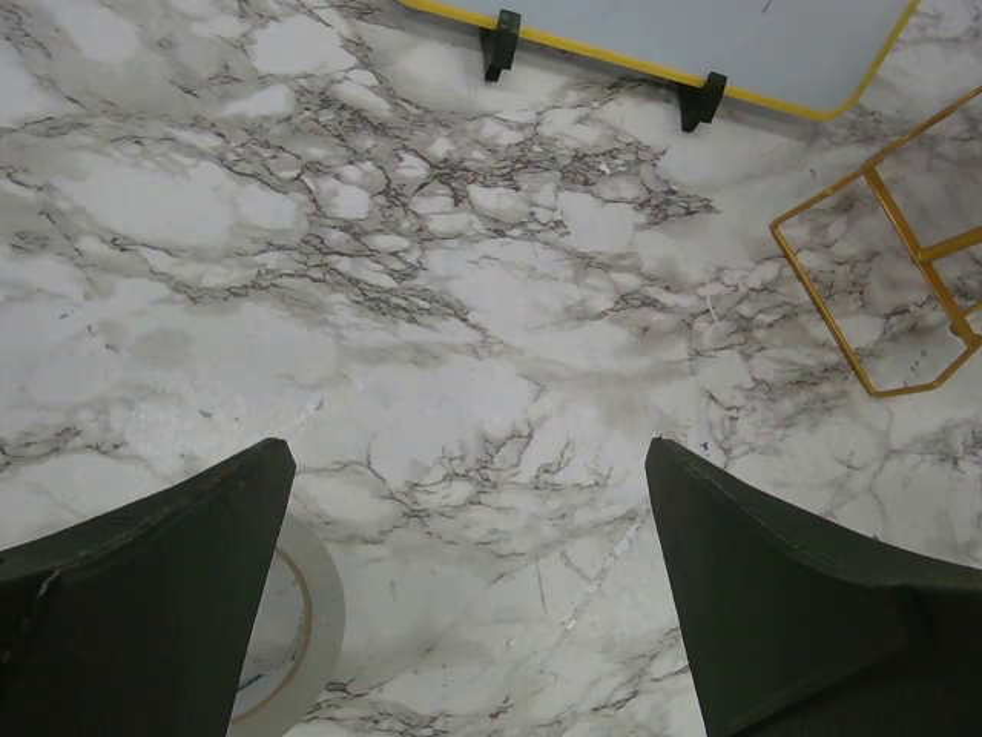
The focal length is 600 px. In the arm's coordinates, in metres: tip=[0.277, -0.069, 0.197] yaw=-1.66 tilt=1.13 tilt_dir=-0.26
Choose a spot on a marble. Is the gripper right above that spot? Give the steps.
Marble: at (468, 478)
Where the gripper would land: (370, 486)
Gap right in the image: about 0.054 m
Gap up in the image: about 0.006 m
Image right, in the arm's axes = (cos(yaw), sin(yaw)) = (cos(-1.66), sin(-1.66)) = (-0.089, -0.996)
Image up, in the arm's axes = (-sin(yaw), cos(yaw)) = (0.996, -0.089)
Move = gap right * image right + gap up * image up = 0.054 * (-0.089, -0.996) + 0.006 * (0.996, -0.089) = (0.001, -0.054) m
New position = tip + move = (0.277, -0.069) + (0.001, -0.054) = (0.278, -0.123) m
Length of the move = sqrt(0.001^2 + (-0.054)^2) = 0.054 m
Lined up (within 0.02 m)? 0.054 >= 0.02, so no
